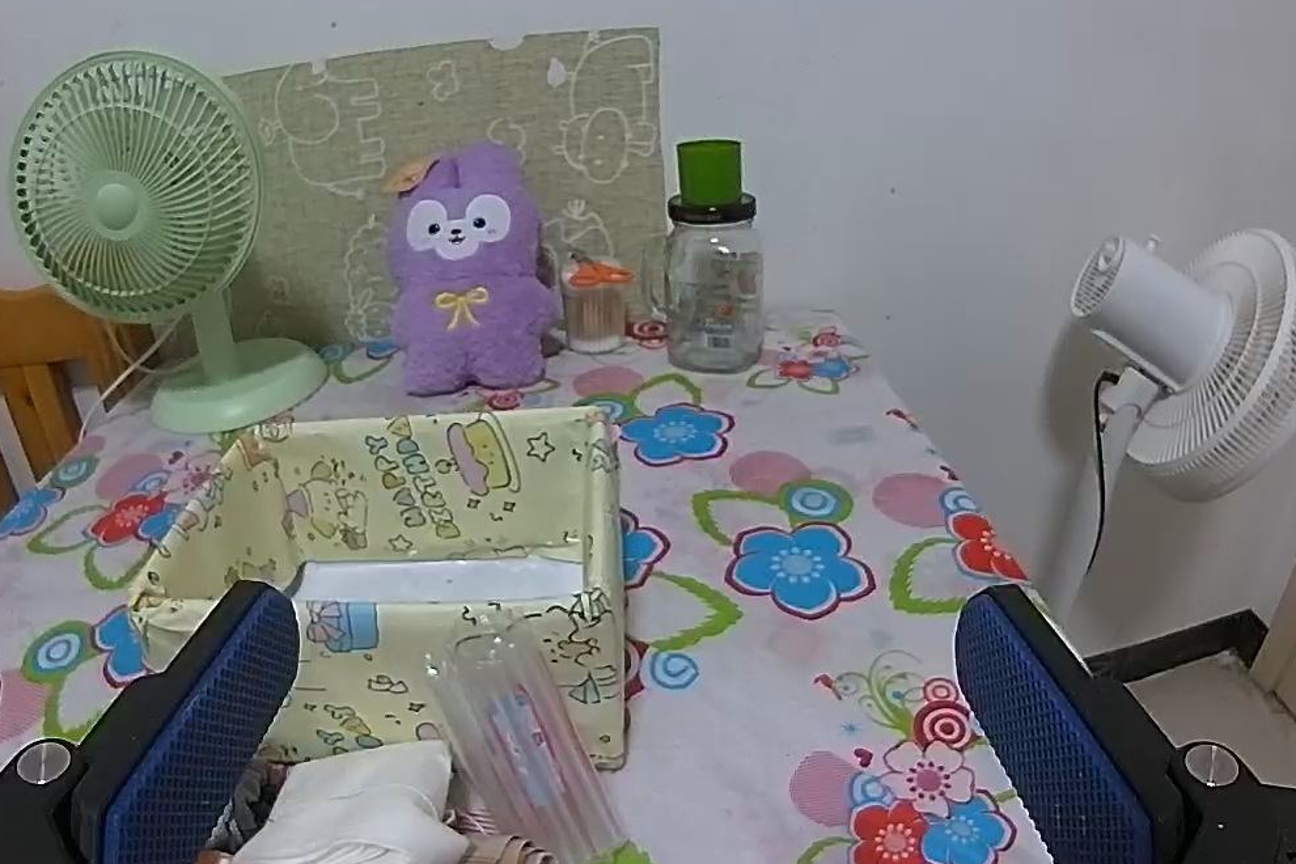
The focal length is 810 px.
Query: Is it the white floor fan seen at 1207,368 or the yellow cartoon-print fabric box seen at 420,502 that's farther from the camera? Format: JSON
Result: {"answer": "white floor fan"}
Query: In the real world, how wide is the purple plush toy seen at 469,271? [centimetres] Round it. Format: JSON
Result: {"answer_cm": 13}
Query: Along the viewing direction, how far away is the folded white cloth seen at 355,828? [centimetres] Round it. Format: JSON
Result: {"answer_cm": 22}
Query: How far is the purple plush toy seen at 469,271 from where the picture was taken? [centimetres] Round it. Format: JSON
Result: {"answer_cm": 65}
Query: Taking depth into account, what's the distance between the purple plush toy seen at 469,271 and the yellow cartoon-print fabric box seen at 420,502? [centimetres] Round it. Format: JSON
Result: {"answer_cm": 28}
